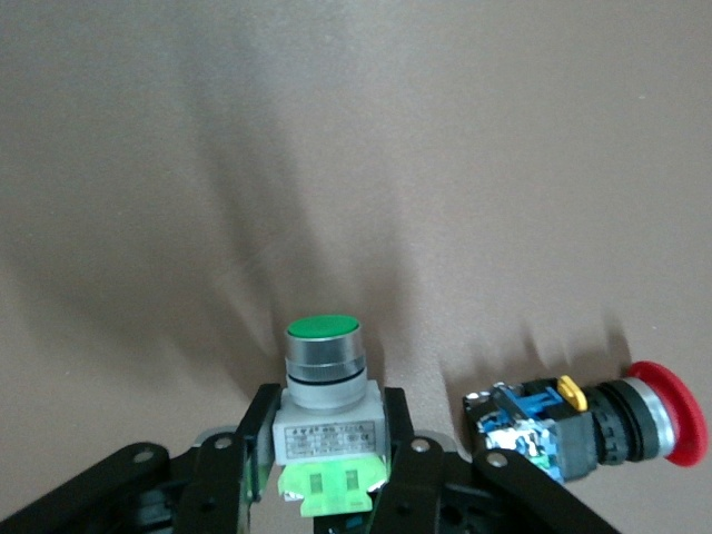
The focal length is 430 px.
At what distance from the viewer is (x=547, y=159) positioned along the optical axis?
0.514 feet

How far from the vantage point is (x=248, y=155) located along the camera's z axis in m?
0.145

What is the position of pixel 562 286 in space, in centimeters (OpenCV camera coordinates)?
(7.8, 0.6, 16.6)

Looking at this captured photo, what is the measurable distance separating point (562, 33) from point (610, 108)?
1.25 inches

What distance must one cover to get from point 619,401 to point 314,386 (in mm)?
108

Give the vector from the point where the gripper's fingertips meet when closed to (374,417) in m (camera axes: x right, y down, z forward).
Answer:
(0.015, -0.017, -0.030)

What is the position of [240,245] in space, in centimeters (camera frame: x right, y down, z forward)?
(-4.1, -0.9, 15.0)

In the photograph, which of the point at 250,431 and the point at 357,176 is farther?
the point at 357,176

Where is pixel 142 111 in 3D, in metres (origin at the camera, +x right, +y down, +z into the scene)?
(-0.071, -0.052, 0.140)

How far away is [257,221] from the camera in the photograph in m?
0.149

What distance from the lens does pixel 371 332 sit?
0.527 feet

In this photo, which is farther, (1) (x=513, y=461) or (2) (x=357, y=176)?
(2) (x=357, y=176)

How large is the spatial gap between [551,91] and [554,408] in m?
0.112

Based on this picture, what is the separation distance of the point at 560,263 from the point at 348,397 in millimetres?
95

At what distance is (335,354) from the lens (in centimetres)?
13.0

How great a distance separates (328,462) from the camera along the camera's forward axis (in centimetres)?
13.5

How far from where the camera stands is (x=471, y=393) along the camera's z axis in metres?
0.169

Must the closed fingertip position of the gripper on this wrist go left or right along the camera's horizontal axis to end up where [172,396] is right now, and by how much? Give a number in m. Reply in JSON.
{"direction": "left", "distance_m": 0.058}

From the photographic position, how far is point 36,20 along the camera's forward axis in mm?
132

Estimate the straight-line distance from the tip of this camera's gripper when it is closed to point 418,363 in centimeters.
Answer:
4.3

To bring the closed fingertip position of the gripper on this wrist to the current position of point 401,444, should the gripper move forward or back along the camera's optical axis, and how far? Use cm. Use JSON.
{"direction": "back", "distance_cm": 4.0}

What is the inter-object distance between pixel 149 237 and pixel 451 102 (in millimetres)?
114

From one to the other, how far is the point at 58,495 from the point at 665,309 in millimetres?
208

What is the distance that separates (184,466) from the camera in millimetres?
112
